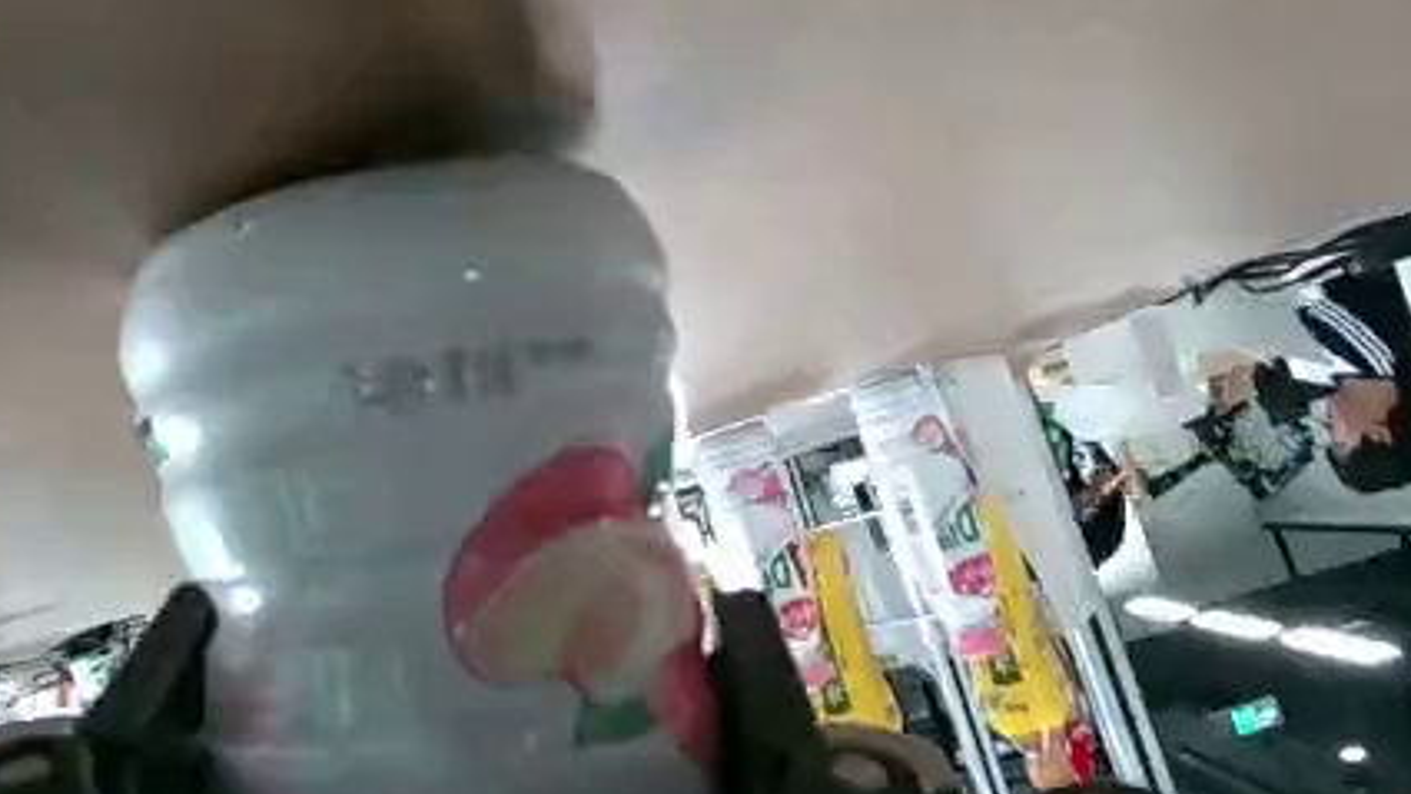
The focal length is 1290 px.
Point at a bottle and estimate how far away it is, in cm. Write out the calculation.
Pixel: (396, 370)
Opposite edges: (221, 613), (686, 563)
Size in the image = √((686 - 221)² + (613 - 563)²) = 468 px
Actual size ≈ 4.3 cm
Depth = focal length · actual size / size in the image = 1290 · 4.3 / 468 = 11.9 cm
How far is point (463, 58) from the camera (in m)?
0.120
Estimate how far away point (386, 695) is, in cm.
10.8
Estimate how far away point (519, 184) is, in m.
0.121
